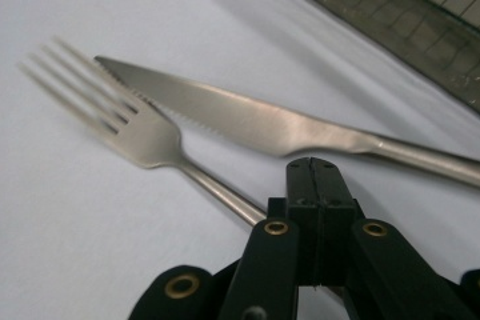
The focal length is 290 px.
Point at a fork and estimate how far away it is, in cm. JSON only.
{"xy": [127, 123], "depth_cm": 12.5}
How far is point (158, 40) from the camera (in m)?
0.141
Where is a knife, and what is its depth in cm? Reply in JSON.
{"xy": [272, 130], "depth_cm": 12.2}
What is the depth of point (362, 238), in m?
0.067
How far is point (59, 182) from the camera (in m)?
0.118
